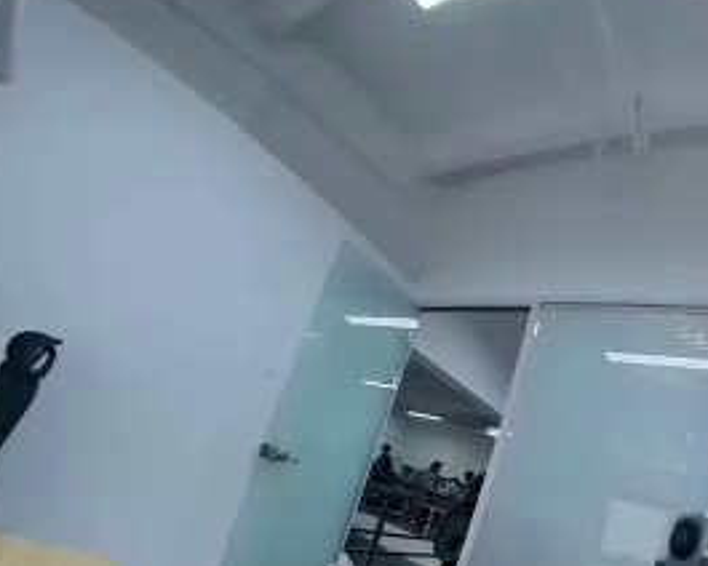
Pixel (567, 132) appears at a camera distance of 8 feet.
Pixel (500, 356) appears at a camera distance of 12 feet.
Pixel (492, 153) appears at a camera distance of 9 feet.
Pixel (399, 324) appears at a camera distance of 9 feet.
